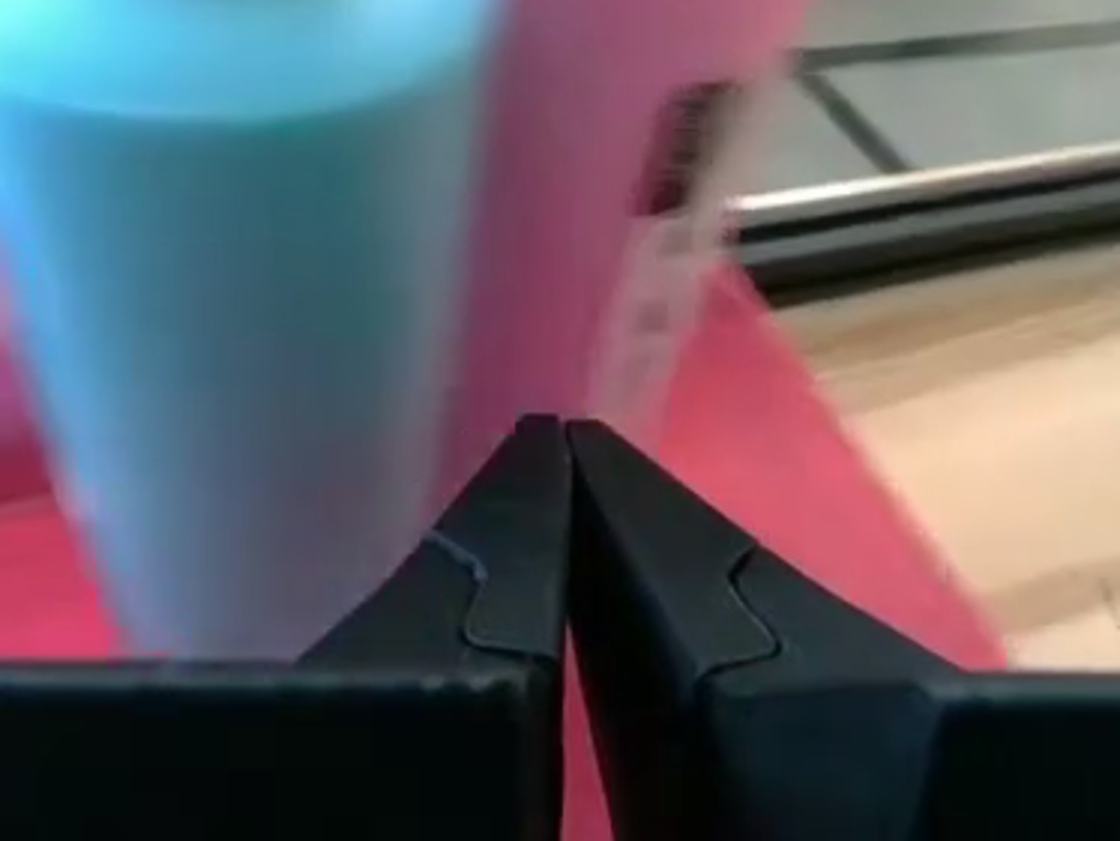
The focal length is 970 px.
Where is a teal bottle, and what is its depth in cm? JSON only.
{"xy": [190, 7], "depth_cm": 7.2}
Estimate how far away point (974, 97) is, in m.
2.034
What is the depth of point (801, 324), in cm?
25.4
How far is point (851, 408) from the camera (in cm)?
23.5
